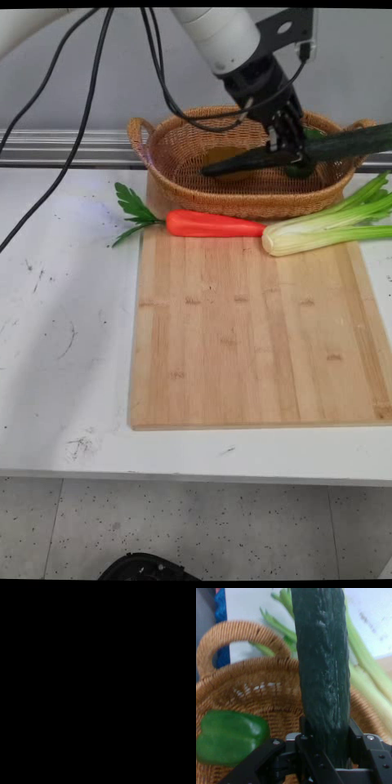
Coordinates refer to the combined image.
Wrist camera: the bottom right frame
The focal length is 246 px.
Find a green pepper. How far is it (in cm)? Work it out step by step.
Pixel: (230, 737)
Edges: (229, 766), (235, 712)
Span in the image = √((235 − 229)² + (766 − 712)²) = 54 px
Physical span ≈ 6.0 cm
Depth = focal length × physical span ÷ span in the image = 246 × 6.0 ÷ 54 = 27.3 cm
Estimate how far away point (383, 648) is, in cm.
34.2
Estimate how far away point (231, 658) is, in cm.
39.5
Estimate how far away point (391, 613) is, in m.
0.355
